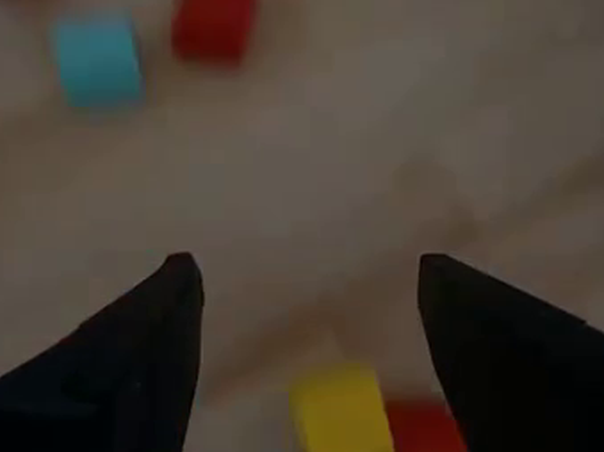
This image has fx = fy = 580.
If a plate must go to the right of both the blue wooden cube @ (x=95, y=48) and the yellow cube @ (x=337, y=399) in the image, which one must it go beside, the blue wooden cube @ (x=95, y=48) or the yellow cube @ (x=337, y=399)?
the yellow cube

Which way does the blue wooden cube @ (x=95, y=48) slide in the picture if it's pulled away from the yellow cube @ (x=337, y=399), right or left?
left

